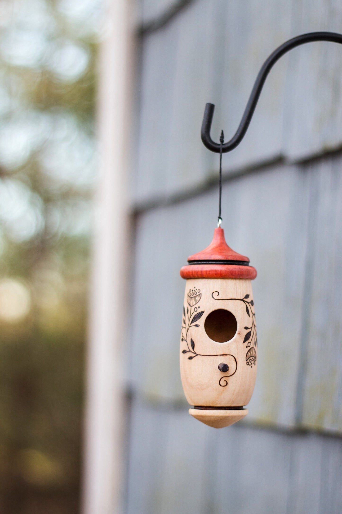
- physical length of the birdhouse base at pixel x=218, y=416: 4.7 cm
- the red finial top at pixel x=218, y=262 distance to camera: 69.2 cm
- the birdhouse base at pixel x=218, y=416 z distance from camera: 68.7 cm
